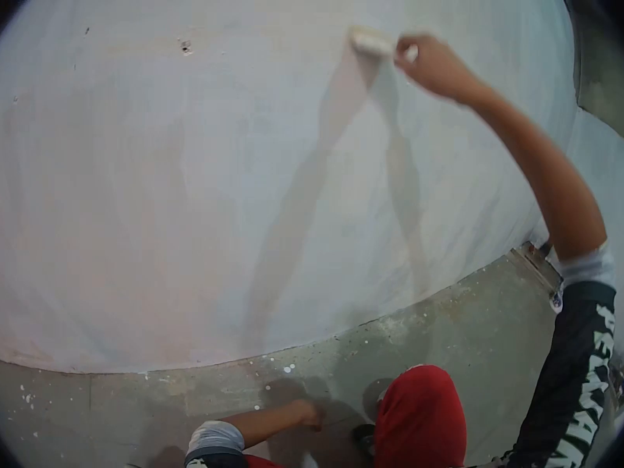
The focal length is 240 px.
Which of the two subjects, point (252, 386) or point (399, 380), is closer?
point (399, 380)

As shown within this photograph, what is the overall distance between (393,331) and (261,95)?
97.1 cm

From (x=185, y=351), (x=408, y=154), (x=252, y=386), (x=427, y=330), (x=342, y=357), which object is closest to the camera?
(x=408, y=154)

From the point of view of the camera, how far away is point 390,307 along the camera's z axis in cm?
95.0

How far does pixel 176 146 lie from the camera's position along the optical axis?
0.287 meters

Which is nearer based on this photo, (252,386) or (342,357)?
(252,386)

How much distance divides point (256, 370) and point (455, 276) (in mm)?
1135

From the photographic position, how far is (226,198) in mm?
370

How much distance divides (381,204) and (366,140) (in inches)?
6.78

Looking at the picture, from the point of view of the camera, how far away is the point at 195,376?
0.642 metres

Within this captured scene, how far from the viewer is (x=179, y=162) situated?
302mm

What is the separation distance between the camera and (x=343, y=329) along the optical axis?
0.885m

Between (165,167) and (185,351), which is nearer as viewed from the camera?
(165,167)

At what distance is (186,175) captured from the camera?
31.9 centimetres

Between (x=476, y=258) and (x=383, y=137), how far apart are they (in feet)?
3.925

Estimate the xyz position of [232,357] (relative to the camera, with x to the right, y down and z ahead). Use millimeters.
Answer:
(-266, 415, 699)

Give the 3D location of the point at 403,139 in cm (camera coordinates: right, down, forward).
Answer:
(19.3, -19.8, 44.9)

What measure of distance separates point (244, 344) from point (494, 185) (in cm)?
109.9

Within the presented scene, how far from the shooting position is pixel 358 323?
912mm

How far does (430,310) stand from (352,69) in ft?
3.619

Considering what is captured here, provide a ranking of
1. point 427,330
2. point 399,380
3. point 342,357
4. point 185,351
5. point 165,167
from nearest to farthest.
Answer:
1. point 165,167
2. point 399,380
3. point 185,351
4. point 342,357
5. point 427,330

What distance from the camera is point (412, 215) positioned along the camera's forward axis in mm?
617

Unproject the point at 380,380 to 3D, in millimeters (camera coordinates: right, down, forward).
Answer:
(249, 531, 728)
